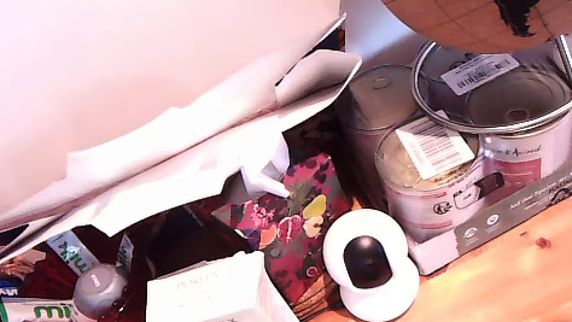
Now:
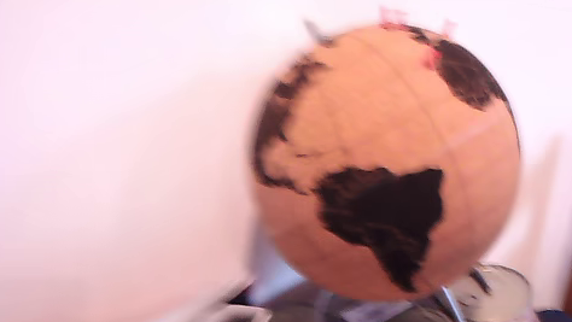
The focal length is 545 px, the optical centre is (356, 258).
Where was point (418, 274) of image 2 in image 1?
[535, 8]
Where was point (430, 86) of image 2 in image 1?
out of view
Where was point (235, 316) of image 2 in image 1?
[329, 65]
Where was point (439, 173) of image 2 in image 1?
out of view
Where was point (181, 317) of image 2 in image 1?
[275, 63]
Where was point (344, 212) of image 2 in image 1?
out of view
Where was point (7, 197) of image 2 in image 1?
out of view
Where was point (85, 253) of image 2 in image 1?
out of view
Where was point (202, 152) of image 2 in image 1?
out of view
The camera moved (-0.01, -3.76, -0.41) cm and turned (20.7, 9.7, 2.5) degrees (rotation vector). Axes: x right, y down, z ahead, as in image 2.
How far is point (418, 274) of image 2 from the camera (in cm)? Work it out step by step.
In image 1: (535, 8)
Lens distortion: small
Without the rotation = (535, 8) rotated by (-20.7, -9.7, -2.5) degrees = (420, 221)
Disparity in y = 221 - 274 = -53 px
Pixels from centre = 221 - 258 = -37 px
Depth = (focal length · move down - pixels from centre · move ahead) / disparity = (545 · (-3.76) - (-37) · (-0.41)) / (-53) = (-2049.2 - 15.17) / (-53) = -2064.37 / (-53) = 39.0 cm
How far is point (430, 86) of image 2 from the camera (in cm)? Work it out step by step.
In image 1: out of view, so can't triangulate
Depth ≈ 36.2 cm
